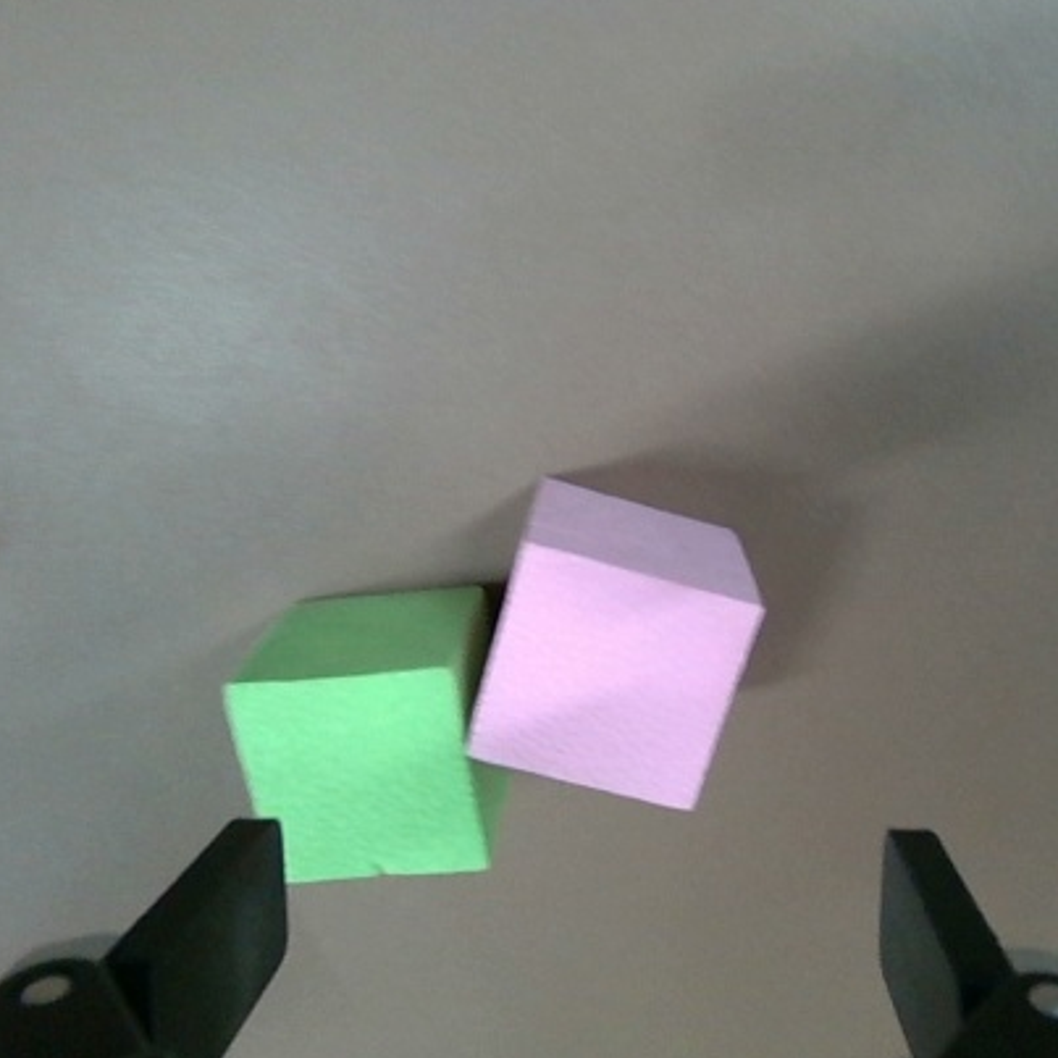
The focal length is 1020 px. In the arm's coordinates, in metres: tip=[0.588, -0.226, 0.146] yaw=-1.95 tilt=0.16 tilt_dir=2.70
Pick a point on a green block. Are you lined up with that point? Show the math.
Green block: pixel (358, 736)
Where the gripper would land: (610, 660)
Offset right in the image ≈ -0.066 m
Offset up in the image ≈ -0.022 m
Image right, in the arm's axes = (cos(yaw), sin(yaw)) = (cos(-1.95), sin(-1.95)) = (-0.370, -0.929)
Image up, in the arm's axes = (-sin(yaw), cos(yaw)) = (0.929, -0.370)
Move = offset right × image right + offset up × image up = -0.066 × (-0.370, -0.929) + (-0.022) × (0.929, -0.370) = (0.004, 0.069) m
Target = tip + move = (0.588, -0.226) + (0.004, 0.069) = (0.592, -0.157) m
Distance to move = √(0.004² + 0.069²) = 0.069 m
Lined up (within 0.02 m)? 0.069 ≥ 0.02, so no
